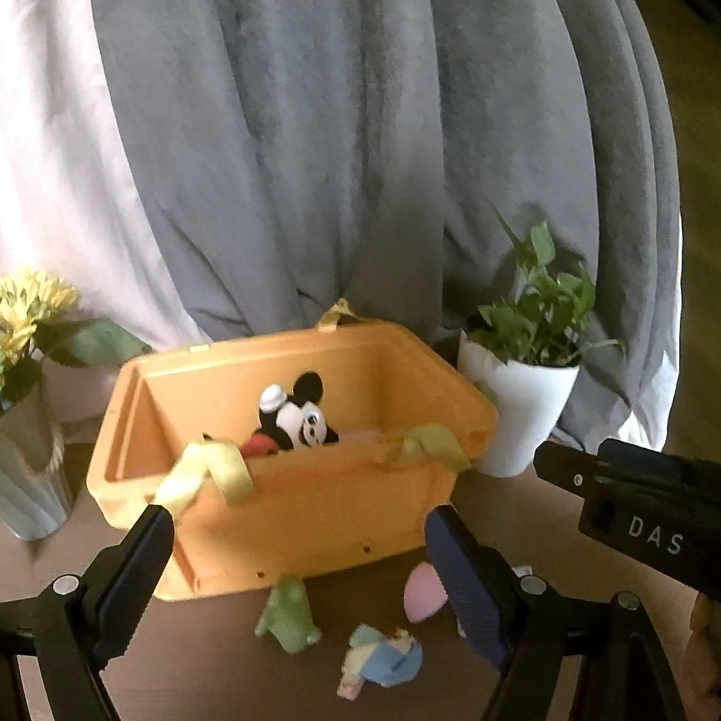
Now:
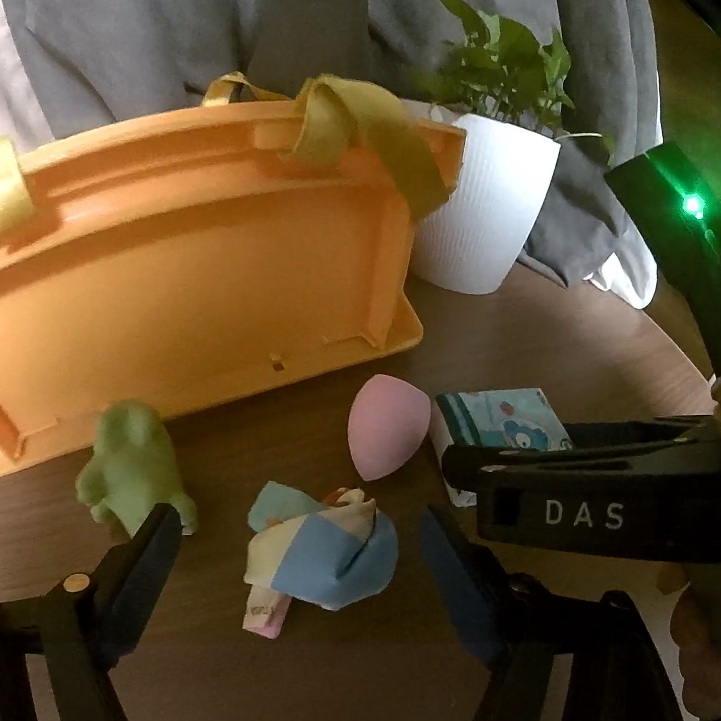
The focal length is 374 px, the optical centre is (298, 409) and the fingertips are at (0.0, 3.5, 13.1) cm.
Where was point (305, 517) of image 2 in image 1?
[379, 643]
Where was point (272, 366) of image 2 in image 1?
[363, 549]
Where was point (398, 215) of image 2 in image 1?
[446, 477]
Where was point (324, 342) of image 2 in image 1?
[397, 534]
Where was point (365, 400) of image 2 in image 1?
[414, 578]
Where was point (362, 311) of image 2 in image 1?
[421, 518]
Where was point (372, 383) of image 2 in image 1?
[419, 567]
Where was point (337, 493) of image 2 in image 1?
[395, 630]
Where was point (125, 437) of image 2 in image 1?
[288, 598]
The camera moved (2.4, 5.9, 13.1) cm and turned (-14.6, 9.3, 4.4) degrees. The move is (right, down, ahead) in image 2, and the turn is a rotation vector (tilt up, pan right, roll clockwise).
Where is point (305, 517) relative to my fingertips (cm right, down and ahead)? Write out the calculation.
Match in image 1: (379, 643)
Lens distortion: too large to triangulate
Depth ≈ 11.4 cm
Right of the camera = (x - centre x) · depth / focal length = (305 - 298) · 11.4 / 374 = 0.2 cm
Down from the camera = (y - centre y) · depth / focal length = (517 - 409) · 11.4 / 374 = 3.3 cm
From the fingertips = (right, down, depth) - fingertips = (0.2, 3.3, 11.4) - (0.0, 3.5, 13.1) = (0.2, -0.2, -1.7) cm
Would the fingertips close on that exact spot? yes
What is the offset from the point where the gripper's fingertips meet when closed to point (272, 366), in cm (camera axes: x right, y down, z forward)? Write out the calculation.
Match in image 1: (363, 549)
Lens distortion: too large to triangulate
Depth ≈ 19.5 cm
Right of the camera = (x - centre x) · depth / focal length = (272 - 298) · 19.5 / 374 = -1.4 cm
Down from the camera = (y - centre y) · depth / focal length = (366 - 409) · 19.5 / 374 = -2.2 cm
From the fingertips = (right, down, depth) - fingertips = (-1.4, -2.2, 19.5) - (0.0, 3.5, 13.1) = (-1.4, -5.7, 6.4) cm
Would the fingertips close on that exact spot? no
